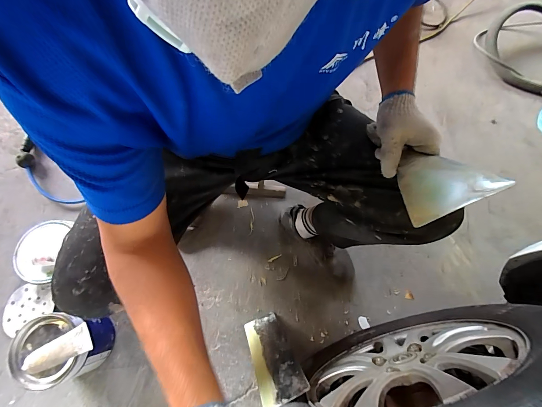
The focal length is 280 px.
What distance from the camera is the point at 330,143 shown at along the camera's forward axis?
0.479 metres

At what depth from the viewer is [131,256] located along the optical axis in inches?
12.73

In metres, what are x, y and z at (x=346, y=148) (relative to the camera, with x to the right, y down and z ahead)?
(0.126, -0.092, 0.462)

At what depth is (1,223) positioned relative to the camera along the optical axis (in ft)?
2.729

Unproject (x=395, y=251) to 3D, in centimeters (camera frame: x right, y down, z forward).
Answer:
(39.2, 15.0, 86.4)

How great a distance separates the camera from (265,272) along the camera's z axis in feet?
2.672

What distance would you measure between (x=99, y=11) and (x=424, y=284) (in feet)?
3.070

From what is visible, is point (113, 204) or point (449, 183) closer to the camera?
point (113, 204)

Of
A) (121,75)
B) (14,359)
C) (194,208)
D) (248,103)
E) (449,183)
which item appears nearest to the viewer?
(121,75)

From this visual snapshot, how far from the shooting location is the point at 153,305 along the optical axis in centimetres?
31.2

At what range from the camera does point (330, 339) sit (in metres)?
0.765

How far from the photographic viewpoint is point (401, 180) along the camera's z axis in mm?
362

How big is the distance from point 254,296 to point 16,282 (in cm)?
71.1

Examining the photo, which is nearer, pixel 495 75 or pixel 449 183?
pixel 449 183

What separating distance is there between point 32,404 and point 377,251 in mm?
1023

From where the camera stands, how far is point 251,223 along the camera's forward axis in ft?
2.835

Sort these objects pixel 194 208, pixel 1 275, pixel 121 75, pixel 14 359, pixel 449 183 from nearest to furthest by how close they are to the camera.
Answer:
pixel 121 75 < pixel 449 183 < pixel 194 208 < pixel 14 359 < pixel 1 275

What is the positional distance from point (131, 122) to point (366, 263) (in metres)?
0.787

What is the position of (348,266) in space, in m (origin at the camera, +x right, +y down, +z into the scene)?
(0.220, 0.178, 0.785)

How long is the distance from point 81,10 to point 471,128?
1.238 m

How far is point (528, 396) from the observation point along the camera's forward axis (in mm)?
283

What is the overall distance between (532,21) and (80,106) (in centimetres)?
172.9

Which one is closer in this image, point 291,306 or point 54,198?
point 291,306
